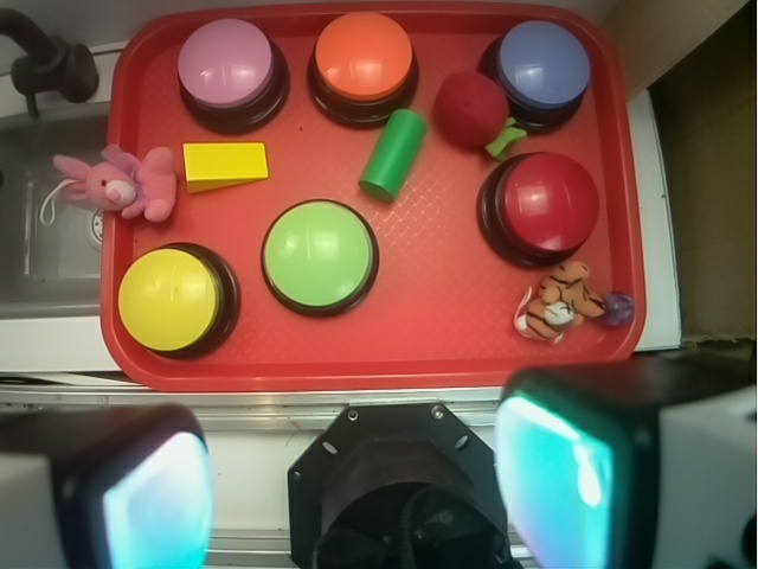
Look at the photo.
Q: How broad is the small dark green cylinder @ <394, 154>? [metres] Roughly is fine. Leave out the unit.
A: 0.03
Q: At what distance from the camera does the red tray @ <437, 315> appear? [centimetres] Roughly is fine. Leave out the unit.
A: 30
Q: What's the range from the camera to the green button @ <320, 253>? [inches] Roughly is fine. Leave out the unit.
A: 10
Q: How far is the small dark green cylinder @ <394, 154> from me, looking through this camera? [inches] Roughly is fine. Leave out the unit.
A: 11
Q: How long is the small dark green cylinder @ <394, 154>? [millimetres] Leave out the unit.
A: 66
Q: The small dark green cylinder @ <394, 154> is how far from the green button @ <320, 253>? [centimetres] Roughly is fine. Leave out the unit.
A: 9
